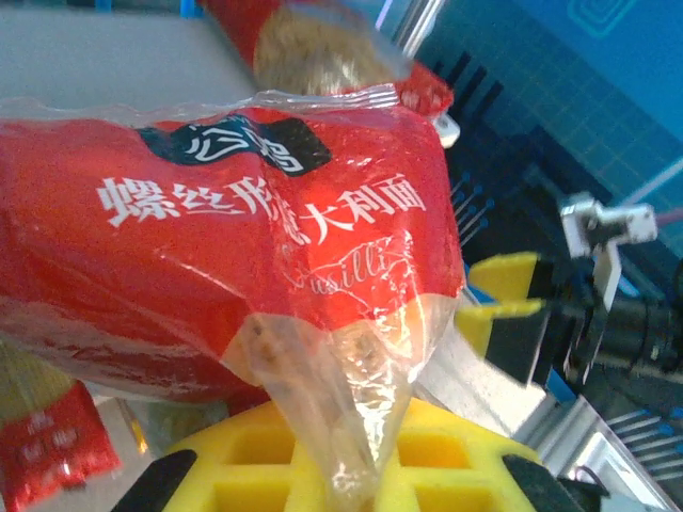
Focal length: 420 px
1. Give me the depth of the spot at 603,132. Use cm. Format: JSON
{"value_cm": 65.4}
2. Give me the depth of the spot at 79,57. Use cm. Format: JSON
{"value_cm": 28.6}
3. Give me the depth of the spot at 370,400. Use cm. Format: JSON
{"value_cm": 6.4}
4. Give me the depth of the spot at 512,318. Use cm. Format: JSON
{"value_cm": 28.5}
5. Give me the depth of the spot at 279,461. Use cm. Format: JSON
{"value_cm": 6.9}
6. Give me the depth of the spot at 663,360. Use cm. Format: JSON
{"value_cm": 29.7}
